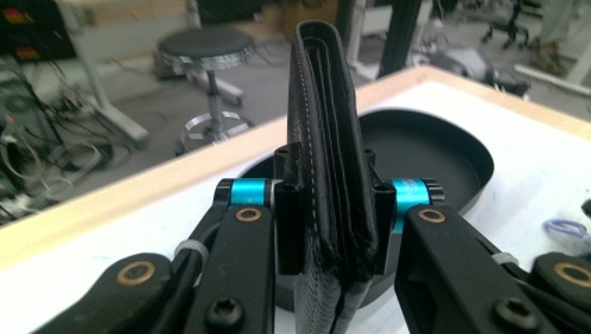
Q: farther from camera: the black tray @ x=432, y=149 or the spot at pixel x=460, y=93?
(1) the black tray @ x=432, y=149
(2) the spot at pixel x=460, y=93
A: (2)
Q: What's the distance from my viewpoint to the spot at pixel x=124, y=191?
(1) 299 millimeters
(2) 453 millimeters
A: (1)
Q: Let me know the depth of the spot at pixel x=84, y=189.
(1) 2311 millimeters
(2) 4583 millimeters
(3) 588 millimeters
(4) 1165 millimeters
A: (4)
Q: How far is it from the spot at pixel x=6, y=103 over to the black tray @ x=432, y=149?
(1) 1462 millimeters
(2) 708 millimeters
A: (1)
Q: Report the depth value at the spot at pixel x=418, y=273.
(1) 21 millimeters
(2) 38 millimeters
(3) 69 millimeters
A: (3)
